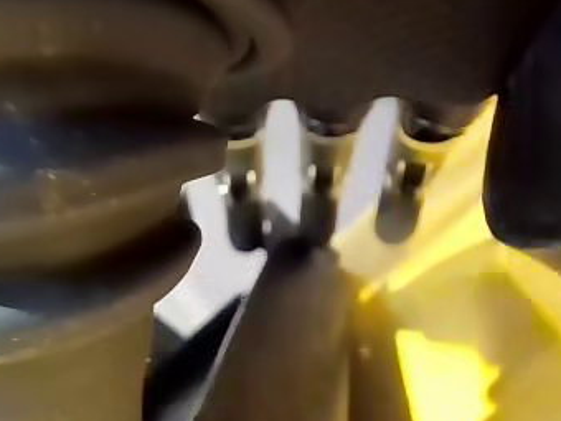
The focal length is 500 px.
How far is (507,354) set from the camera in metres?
0.128

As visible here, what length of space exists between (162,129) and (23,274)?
23 mm

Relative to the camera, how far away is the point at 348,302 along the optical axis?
15.3 cm

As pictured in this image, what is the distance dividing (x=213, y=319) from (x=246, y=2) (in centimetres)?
9.4

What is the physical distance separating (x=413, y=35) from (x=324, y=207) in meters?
0.081

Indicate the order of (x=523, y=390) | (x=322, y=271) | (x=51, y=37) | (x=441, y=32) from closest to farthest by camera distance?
(x=51, y=37) < (x=441, y=32) < (x=523, y=390) < (x=322, y=271)

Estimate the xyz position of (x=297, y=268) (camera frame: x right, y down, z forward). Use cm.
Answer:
(0.5, 1.7, 14.4)

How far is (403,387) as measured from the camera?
0.465ft

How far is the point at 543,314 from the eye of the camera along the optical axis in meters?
0.128

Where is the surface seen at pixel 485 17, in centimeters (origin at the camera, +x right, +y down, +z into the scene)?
(3.0, -2.7, 8.0)

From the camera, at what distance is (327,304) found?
0.443 ft

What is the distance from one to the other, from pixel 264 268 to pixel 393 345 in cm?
5.2

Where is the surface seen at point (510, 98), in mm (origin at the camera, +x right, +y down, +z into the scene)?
(44, -21, 103)

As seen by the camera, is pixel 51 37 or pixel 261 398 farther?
pixel 261 398

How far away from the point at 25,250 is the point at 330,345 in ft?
0.273

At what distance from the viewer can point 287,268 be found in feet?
0.463

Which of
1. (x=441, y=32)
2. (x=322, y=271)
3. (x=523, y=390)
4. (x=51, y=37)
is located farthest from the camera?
(x=322, y=271)

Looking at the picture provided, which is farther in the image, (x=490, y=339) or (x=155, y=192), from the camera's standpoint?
(x=490, y=339)

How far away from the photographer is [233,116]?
0.113 m

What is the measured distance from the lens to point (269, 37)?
0.227 ft

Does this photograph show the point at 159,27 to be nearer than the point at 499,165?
Yes

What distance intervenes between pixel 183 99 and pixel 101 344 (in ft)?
0.104

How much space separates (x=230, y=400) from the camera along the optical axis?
8.7 cm
